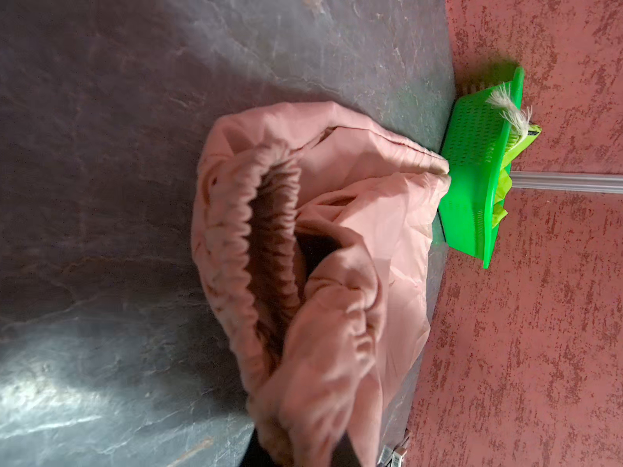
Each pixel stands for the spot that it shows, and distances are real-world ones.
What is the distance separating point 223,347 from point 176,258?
2.51 inches

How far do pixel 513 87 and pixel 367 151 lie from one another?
0.372 meters

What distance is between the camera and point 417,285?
43.5 centimetres

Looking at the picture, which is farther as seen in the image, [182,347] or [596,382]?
[596,382]

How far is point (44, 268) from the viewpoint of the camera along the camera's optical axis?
86mm

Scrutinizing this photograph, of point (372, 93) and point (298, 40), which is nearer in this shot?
point (298, 40)

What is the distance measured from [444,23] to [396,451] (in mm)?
504

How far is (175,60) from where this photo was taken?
0.359 ft

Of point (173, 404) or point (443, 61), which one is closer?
point (173, 404)

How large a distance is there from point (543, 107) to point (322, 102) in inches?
23.45

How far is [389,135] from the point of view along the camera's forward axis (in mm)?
263

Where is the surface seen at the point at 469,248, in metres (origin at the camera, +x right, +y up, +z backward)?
(0.360, -0.031, -0.625)

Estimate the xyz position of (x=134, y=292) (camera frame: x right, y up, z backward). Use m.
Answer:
(-0.078, -0.024, -0.112)

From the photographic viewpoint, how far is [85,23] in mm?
85

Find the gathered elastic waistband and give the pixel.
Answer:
(275,226)

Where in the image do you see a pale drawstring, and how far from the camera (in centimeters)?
(509,109), 40.5 centimeters

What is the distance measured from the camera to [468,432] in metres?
0.698

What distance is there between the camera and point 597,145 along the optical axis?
23.56 inches

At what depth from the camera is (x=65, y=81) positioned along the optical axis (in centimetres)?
8.3
